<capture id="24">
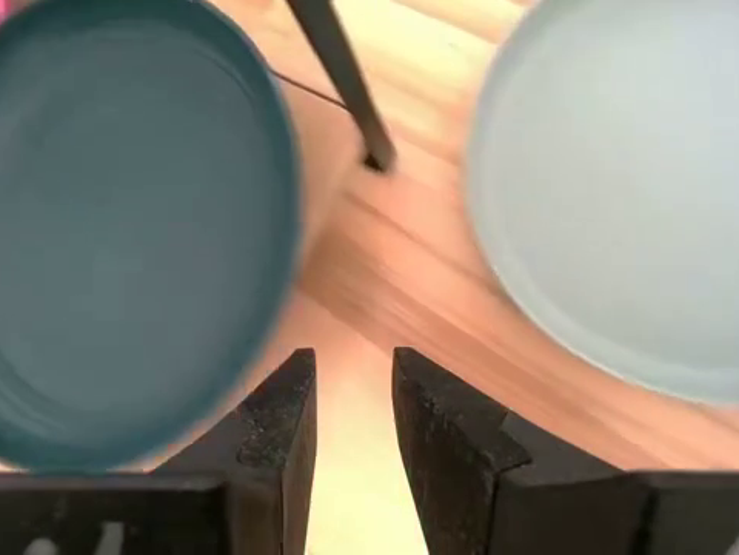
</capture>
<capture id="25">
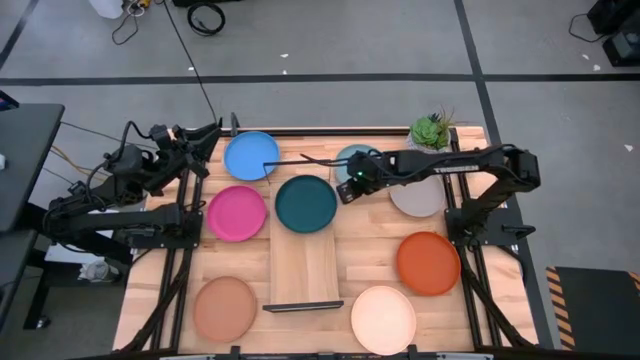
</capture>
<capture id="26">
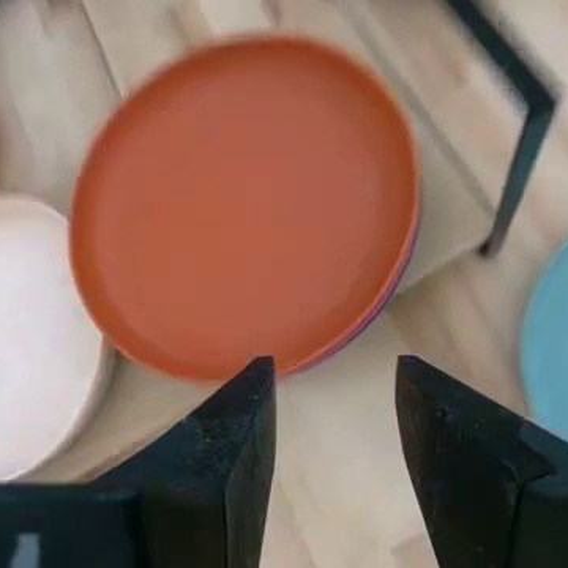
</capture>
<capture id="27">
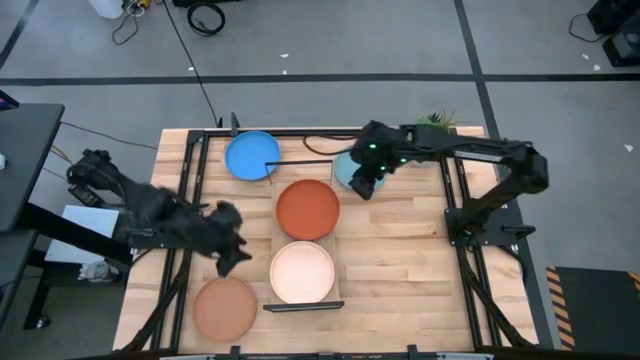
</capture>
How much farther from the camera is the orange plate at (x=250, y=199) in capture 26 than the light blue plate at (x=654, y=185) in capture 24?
8.4 cm

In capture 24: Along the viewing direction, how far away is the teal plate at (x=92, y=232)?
20.9 cm

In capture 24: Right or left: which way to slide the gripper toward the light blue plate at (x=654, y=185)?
Right

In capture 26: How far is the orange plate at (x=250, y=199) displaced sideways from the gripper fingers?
3.6 cm left

